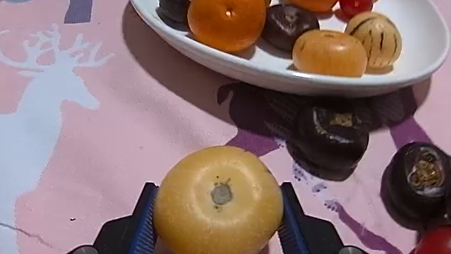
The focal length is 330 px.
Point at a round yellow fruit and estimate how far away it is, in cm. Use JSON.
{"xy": [218, 207], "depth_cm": 9.7}
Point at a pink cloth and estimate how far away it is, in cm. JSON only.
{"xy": [16, 89], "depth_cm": 18.0}
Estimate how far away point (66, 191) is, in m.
0.143
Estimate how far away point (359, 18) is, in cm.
20.0
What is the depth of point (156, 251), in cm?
13.0
